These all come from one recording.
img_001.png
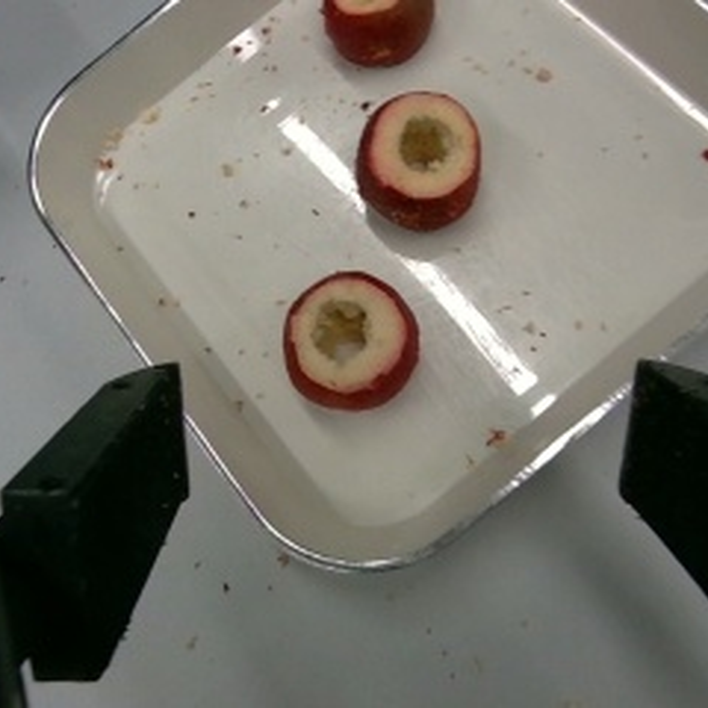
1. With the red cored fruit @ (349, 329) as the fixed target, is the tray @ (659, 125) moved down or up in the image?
down
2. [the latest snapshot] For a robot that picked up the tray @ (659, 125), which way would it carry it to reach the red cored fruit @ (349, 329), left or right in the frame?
left
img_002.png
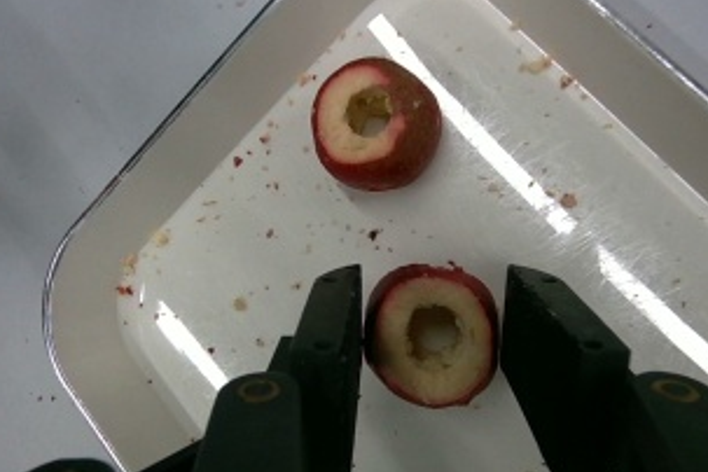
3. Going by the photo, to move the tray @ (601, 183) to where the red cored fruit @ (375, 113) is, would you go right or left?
left
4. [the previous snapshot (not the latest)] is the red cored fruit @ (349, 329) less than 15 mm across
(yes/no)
no
